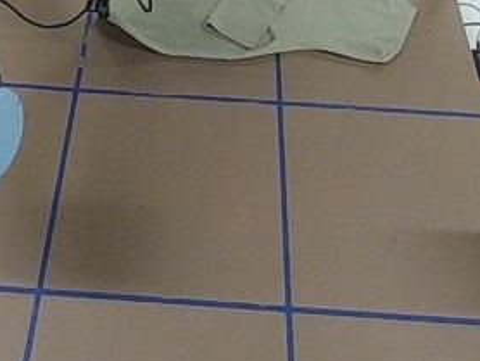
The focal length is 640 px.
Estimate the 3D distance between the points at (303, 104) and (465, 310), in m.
0.448
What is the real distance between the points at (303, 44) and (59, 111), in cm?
51.3
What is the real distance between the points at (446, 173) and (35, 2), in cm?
89.8
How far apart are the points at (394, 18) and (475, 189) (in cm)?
41.1
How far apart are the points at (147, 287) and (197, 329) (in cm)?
10.2
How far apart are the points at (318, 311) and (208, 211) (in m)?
0.241
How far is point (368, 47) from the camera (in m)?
1.290
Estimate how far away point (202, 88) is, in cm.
125.9
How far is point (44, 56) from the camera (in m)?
1.305
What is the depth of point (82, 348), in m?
0.974
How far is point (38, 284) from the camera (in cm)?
103.0
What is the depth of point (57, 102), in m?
1.236
